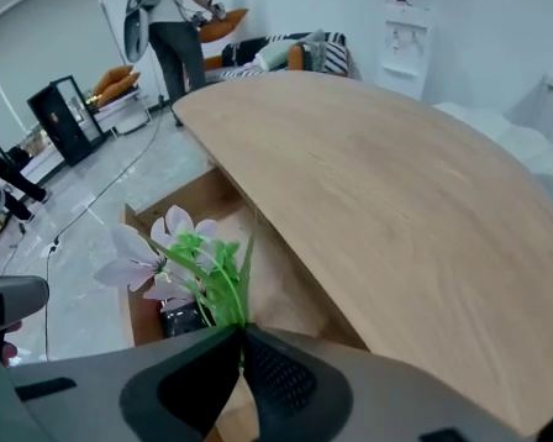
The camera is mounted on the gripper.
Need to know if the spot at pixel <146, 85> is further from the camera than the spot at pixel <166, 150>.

yes

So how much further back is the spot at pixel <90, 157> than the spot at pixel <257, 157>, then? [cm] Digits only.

133

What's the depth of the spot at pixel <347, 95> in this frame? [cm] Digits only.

35

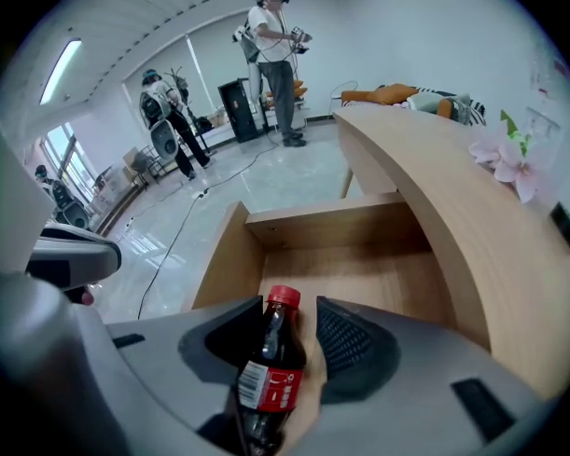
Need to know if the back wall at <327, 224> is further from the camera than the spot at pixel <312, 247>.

no

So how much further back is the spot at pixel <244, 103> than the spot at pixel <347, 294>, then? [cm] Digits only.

166

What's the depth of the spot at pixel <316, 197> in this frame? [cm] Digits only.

76

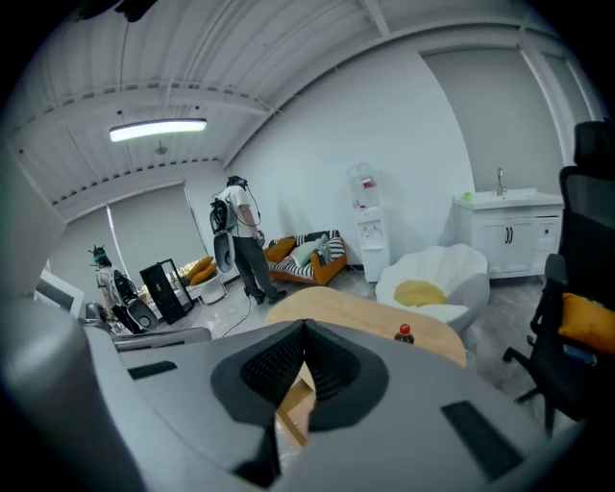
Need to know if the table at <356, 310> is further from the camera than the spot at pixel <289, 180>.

no

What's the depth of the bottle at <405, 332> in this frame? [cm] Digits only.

32

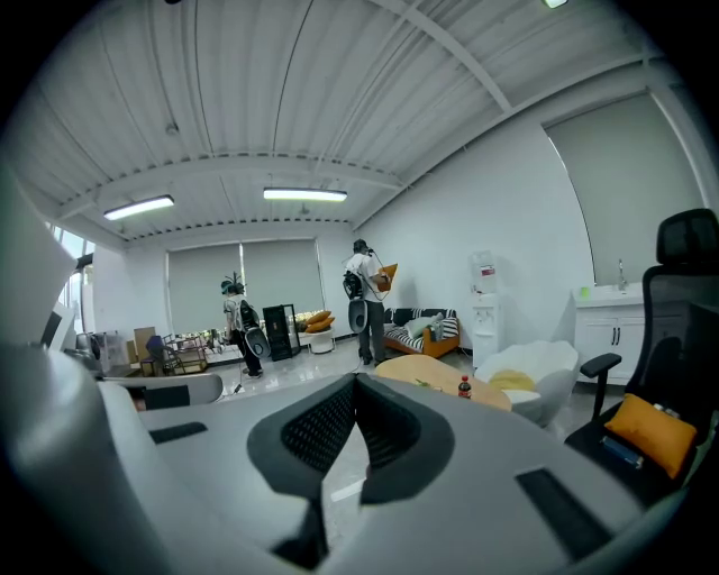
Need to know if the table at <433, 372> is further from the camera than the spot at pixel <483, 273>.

no

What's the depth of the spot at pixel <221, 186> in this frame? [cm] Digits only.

175

